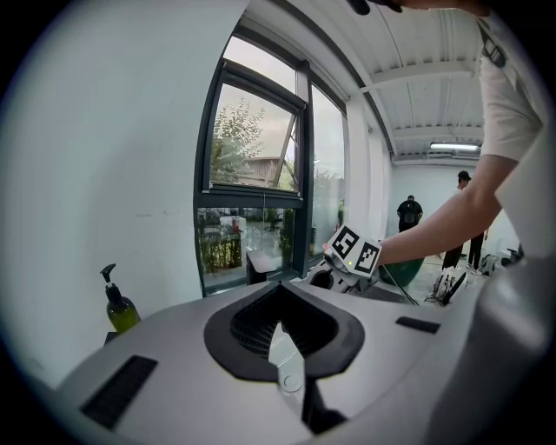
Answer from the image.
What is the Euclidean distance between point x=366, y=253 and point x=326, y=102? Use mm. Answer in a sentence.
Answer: Measured point to point, point x=366, y=253 and point x=326, y=102 are 1927 mm apart.
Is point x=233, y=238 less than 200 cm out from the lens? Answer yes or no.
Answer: Yes.
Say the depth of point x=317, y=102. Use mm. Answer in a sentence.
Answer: Point x=317, y=102 appears at a camera distance of 1177 mm.
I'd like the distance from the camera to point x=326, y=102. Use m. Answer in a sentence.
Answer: The camera is separated from point x=326, y=102 by 1.288 m.
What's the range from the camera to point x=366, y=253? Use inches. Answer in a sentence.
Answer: The estimated depth of point x=366, y=253 from the camera is 8.0 in.
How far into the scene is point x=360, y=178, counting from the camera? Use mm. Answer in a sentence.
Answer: The camera is separated from point x=360, y=178 by 1344 mm.
